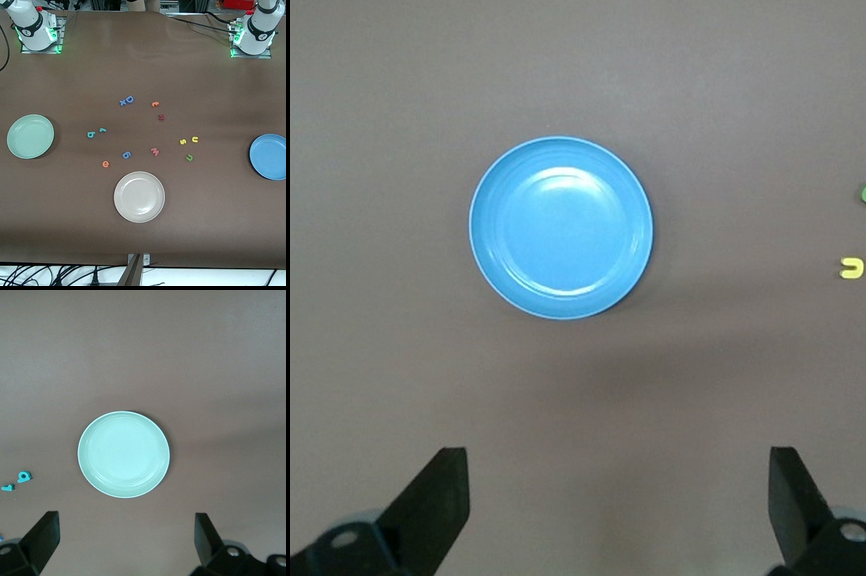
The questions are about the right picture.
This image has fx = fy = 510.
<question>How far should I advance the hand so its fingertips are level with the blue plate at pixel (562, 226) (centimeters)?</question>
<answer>40.9 centimeters in the pointing direction.</answer>
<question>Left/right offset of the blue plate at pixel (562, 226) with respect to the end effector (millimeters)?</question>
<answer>Roughly 90 millimeters to the left for the blue plate at pixel (562, 226).</answer>
